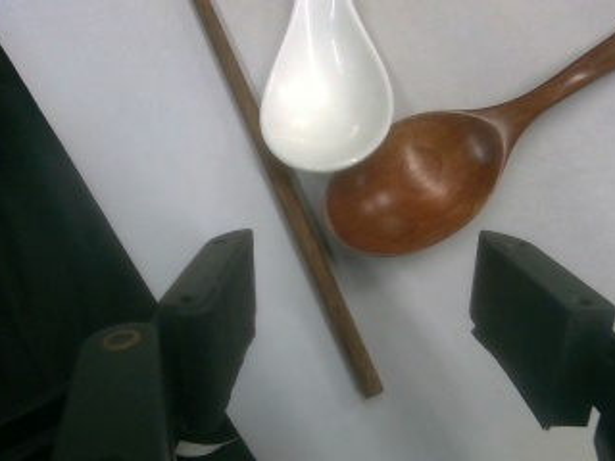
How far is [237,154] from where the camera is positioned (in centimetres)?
14.7

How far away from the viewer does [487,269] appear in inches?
3.61

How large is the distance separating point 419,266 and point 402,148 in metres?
0.042

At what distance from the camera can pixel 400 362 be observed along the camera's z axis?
13.9cm

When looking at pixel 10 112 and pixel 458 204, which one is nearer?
pixel 458 204

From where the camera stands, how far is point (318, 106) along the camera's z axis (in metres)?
0.135

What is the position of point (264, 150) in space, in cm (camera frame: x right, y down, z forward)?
(-1.5, -2.8, 14.7)

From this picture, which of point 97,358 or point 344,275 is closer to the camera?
point 97,358

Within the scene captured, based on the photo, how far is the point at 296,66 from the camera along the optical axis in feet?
0.461

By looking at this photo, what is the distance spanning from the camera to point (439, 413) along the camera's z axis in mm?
137

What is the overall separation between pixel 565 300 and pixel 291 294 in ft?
0.293

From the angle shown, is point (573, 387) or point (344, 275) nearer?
point (573, 387)

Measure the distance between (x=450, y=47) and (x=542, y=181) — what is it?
0.060 meters

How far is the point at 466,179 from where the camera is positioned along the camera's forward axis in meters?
0.129

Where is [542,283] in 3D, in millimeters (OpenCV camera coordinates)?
(43, 10, 73)

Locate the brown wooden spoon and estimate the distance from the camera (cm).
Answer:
(458, 160), 12.9 cm

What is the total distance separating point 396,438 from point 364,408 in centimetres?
1.5

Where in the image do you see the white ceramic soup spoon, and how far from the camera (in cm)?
(327, 87), 13.7 cm

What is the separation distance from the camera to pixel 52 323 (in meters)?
0.178
